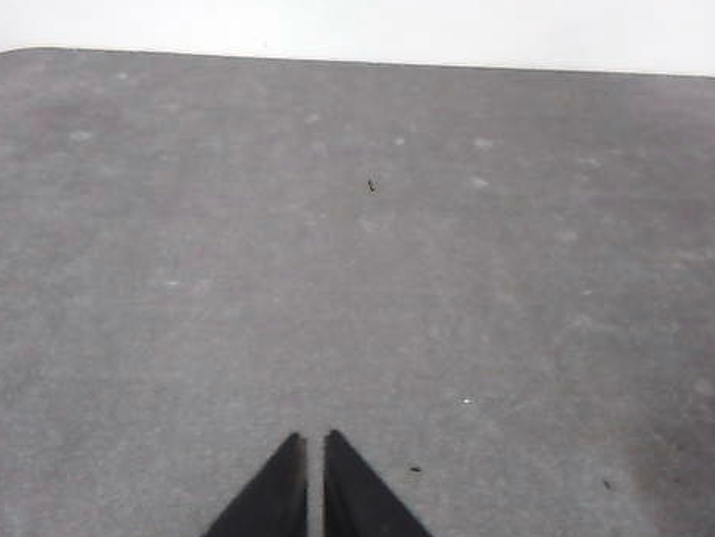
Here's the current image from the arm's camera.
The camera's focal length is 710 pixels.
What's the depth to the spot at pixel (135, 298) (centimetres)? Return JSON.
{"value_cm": 34.9}
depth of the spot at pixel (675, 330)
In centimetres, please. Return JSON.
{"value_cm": 36.5}
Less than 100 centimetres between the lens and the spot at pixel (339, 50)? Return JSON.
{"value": true}
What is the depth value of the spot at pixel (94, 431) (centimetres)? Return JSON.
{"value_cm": 27.3}
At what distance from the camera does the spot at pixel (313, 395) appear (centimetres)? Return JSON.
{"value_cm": 30.2}
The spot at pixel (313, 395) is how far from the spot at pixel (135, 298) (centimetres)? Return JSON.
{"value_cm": 11.1}
